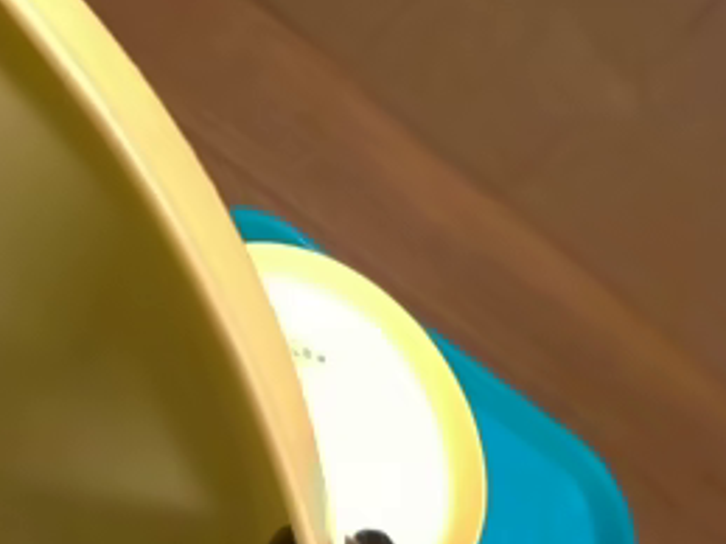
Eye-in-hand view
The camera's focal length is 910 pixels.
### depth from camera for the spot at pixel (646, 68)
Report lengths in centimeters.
60.4 cm

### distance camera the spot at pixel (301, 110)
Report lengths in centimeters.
58.8 cm

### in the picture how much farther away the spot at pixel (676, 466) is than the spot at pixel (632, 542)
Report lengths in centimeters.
11.0 cm

